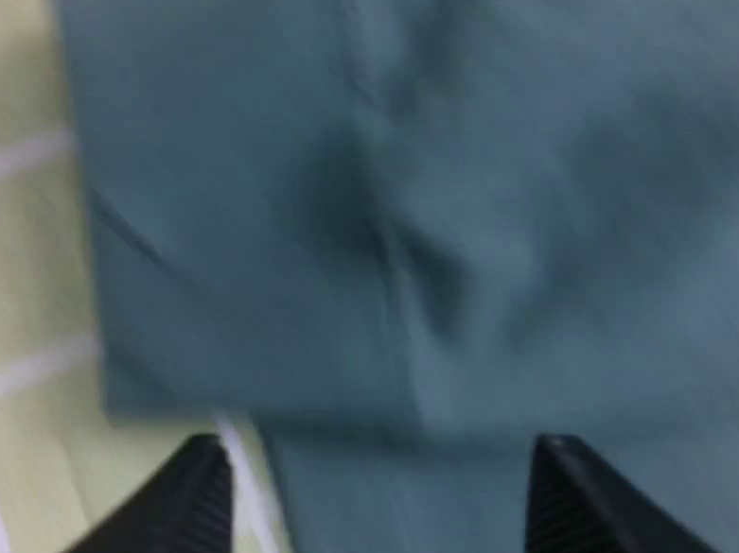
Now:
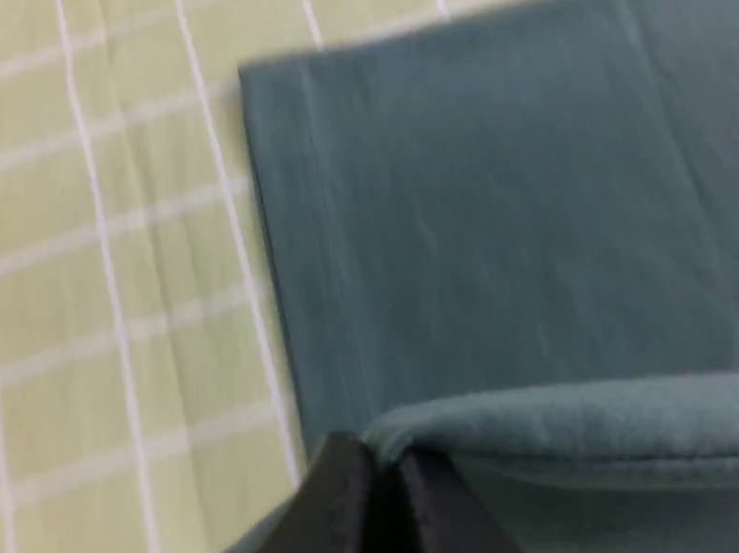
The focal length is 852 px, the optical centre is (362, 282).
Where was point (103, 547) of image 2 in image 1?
out of view
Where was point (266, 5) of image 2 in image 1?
out of view
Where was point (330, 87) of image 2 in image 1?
out of view
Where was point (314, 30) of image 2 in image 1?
out of view
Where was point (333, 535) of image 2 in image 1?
on the gripper
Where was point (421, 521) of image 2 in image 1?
on the gripper
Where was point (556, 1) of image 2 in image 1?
out of view
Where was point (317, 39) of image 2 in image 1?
out of view
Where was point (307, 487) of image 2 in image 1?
on the gripper
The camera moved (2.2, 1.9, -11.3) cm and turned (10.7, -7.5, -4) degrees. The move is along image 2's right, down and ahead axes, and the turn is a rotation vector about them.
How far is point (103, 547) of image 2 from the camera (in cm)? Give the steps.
In image 1: out of view, so can't triangulate
Estimated depth ≈ 26.7 cm
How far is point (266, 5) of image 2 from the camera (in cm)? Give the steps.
In image 1: out of view, so can't triangulate
Estimated depth ≈ 32.7 cm
